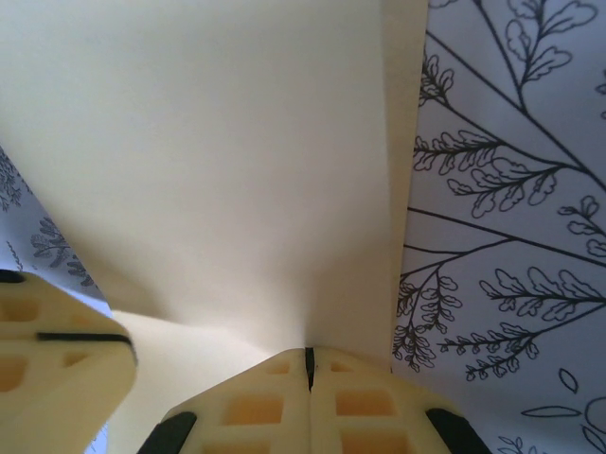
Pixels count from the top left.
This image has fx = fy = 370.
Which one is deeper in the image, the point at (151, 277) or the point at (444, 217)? point at (151, 277)
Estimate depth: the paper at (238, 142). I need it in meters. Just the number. 0.082
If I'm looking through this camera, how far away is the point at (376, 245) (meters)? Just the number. 0.075
